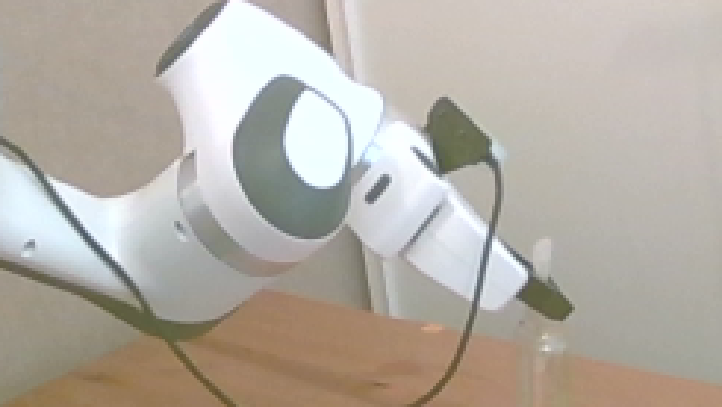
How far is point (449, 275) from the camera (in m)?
0.742
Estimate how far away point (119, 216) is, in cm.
71.1
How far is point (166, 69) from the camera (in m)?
0.718
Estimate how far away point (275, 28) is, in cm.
74.6
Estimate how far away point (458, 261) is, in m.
0.740
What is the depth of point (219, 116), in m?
0.676
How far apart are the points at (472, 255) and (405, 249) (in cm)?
4.3
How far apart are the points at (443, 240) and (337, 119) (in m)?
0.105
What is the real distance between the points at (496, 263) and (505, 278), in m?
0.012
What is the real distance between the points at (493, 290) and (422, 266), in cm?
5.0
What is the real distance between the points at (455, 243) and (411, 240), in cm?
2.9
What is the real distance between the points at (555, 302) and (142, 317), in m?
0.313
